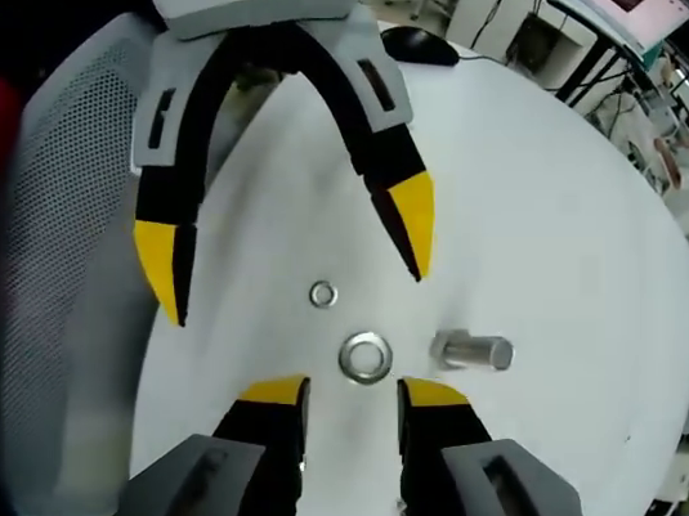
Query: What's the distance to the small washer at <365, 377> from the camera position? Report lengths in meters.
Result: About 0.171 meters.
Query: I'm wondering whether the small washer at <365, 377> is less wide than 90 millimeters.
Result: yes
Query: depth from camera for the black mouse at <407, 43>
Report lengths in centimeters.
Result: 23.7 centimeters or so.
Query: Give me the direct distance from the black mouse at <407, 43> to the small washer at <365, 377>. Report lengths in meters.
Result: ~0.344 meters
